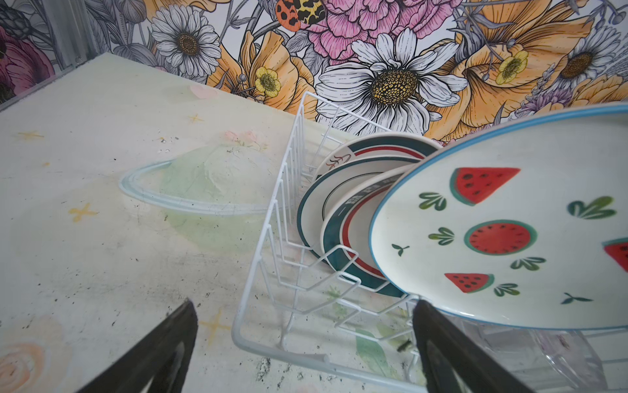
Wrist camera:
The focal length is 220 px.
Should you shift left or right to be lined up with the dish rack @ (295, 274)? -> The dish rack @ (295, 274)? left.
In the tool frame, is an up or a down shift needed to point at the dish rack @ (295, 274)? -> Move down.
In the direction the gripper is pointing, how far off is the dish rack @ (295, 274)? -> 14.1cm forward.
